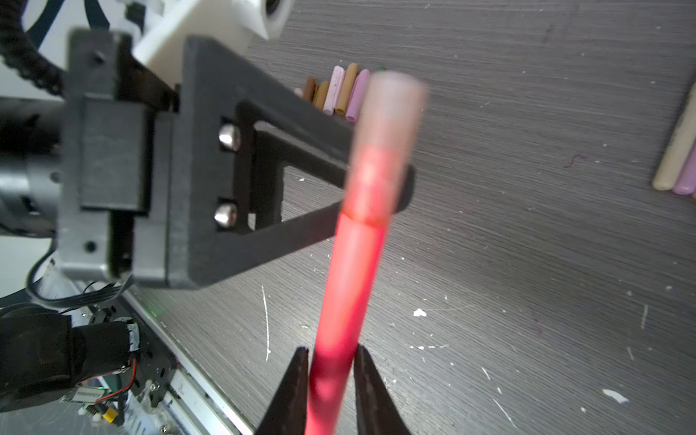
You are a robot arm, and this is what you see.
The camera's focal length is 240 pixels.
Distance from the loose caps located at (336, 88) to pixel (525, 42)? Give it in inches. 7.7 inches
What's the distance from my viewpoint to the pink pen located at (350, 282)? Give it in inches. 3.2 inches
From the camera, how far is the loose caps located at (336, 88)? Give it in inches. 11.8 inches
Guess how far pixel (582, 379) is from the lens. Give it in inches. 7.1 inches
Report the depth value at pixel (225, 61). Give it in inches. 2.7 inches
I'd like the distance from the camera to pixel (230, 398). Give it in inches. 11.4 inches
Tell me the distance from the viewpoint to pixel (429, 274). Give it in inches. 9.2 inches
